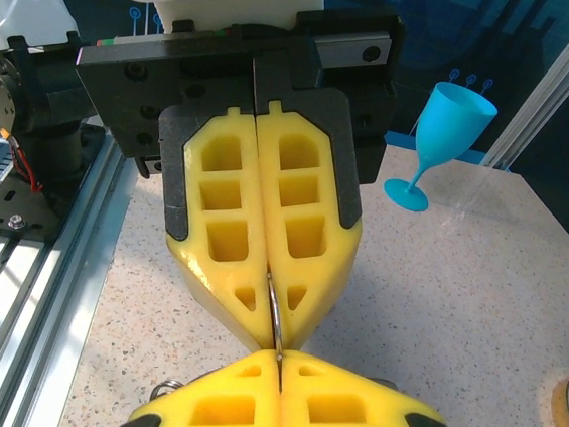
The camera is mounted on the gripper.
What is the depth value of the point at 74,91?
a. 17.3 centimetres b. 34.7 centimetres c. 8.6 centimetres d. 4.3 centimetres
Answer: b
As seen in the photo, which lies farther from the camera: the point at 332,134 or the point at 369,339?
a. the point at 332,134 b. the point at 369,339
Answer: b
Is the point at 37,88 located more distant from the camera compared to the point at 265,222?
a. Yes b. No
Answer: a
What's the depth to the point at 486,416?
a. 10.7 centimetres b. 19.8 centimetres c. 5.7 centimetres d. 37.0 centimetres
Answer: d
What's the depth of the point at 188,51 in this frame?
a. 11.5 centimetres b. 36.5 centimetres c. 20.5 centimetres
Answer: a
